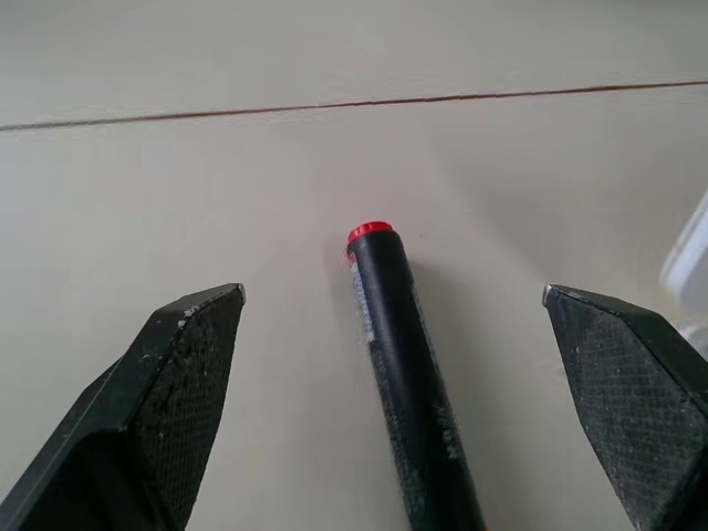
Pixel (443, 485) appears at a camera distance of 11.3 centimetres.
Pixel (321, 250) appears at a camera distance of 16.0 centimetres.
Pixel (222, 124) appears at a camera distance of 18.5 centimetres.
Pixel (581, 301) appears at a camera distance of 8.6 centimetres.
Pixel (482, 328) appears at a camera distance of 15.0 centimetres.
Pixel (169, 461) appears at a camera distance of 6.4 centimetres.
